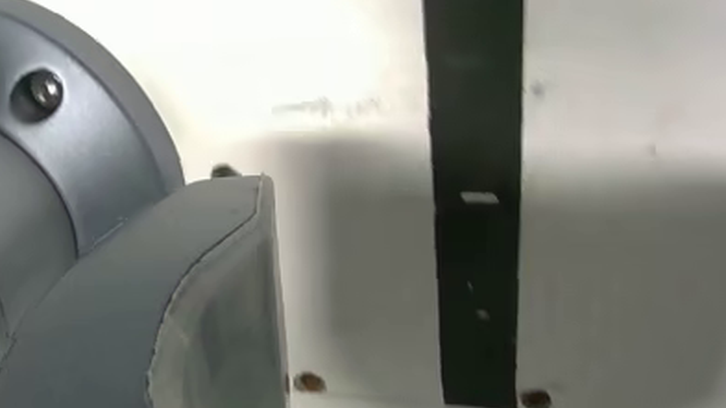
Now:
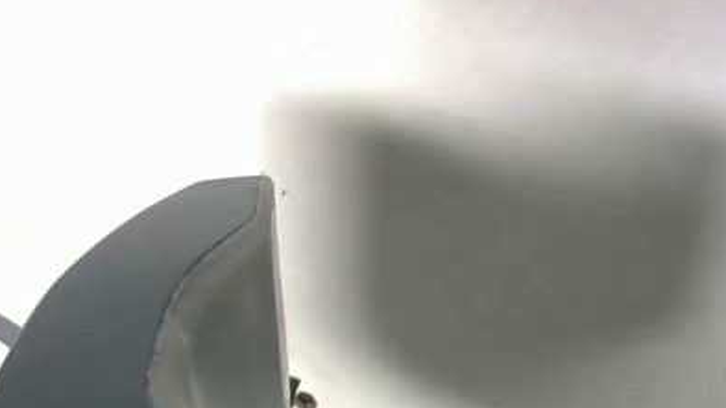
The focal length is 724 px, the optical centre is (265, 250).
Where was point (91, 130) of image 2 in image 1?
out of view
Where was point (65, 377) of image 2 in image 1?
on the gripper
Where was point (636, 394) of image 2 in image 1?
out of view
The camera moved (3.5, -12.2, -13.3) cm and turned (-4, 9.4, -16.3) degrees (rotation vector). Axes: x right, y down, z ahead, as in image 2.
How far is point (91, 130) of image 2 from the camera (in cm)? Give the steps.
Same point in image 1: out of view, so can't triangulate
Depth by eye ≈ 23.0 cm
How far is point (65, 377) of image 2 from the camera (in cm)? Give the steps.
Same point in image 1: it moves with the camera, so can't triangulate
Depth by eye ≈ 8.0 cm
